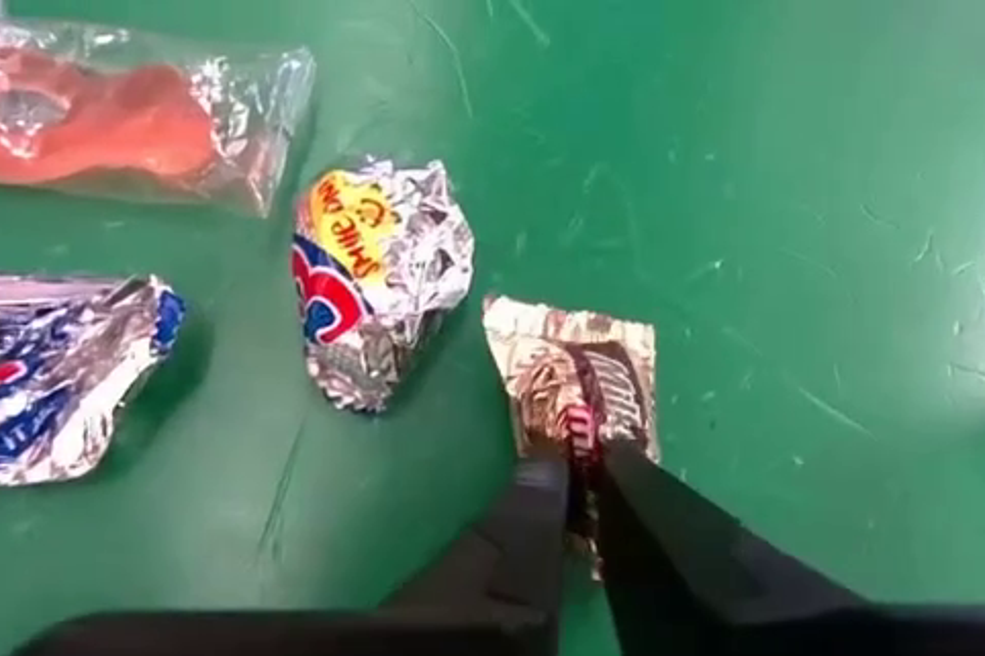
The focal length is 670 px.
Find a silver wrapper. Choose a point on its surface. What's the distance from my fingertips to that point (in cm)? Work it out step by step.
Where the fingertips would meet: at (595, 480), depth ≈ 10.9 cm
Silver wrapper: at (5, 399), depth ≈ 9.0 cm
Ahead = object depth - fingertip depth = 9.0 - 10.9 = -1.9 cm
Right of the fingertips ≈ -8.2 cm
Down from the fingertips ≈ -1.4 cm
Distance = √(ahead² + right² + down²) = √((-1.9)² + (-8.2)² + (-1.4)²) = 8.5 cm
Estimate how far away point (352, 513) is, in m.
0.106
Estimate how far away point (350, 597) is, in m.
0.102
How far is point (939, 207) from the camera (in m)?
0.155
